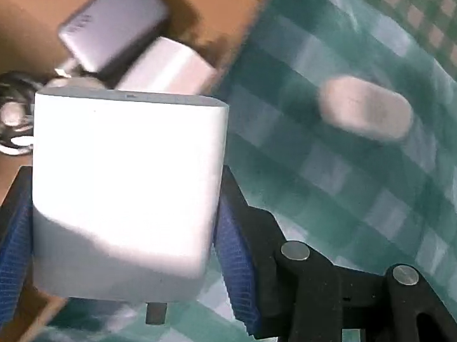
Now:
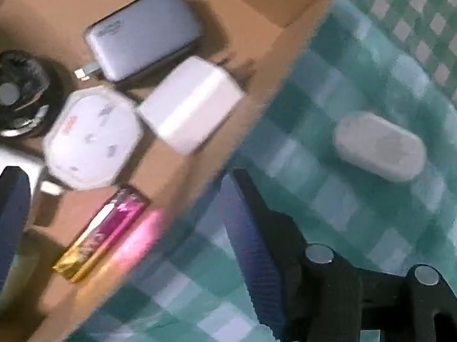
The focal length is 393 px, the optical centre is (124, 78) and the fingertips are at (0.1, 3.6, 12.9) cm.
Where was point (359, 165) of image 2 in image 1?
[345, 128]
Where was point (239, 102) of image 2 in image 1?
[210, 76]
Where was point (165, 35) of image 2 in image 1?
[133, 20]
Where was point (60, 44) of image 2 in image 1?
[39, 35]
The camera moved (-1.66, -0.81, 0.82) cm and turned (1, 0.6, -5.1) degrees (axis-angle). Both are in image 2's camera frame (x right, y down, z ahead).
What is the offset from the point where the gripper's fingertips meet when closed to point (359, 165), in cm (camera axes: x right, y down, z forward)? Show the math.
Match in image 1: (345, 128)
Lens distortion: too large to triangulate
Estimated depth ≈ 22.6 cm
Right of the camera ≈ 15.9 cm
Down from the camera ≈ 5.9 cm
From the fingertips = (right, down, depth) - fingertips = (15.9, 5.9, 22.6) - (0.1, 3.6, 12.9) = (15.8, 2.3, 9.7) cm
Between the fingers? no
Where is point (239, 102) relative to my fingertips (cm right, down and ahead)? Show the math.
Match in image 1: (210, 76)
Lens distortion: small
With the camera's turn undone = (210, 76) rotated by (-1, -0.6, 5.1) degrees = (205, 90)
Parallax in x = 205 - 239 = -34 px
Pixels from centre = 205 - 124 = 81 px
Depth = (focal length × move right - pixels from centre × move ahead) / parallax = (393 × (-1.66) - 81 × 0.82) / (-34) = (-652.38 - 66.42) / (-34) = -718.8 / (-34) = 21.1 cm
Right of the camera ≈ 6.4 cm
Down from the camera ≈ 1.4 cm
From the fingertips = (right, down, depth) - fingertips = (6.4, 1.4, 21.1) - (0.1, 3.6, 12.9) = (6.3, -2.2, 8.2) cm
Between the fingers? no
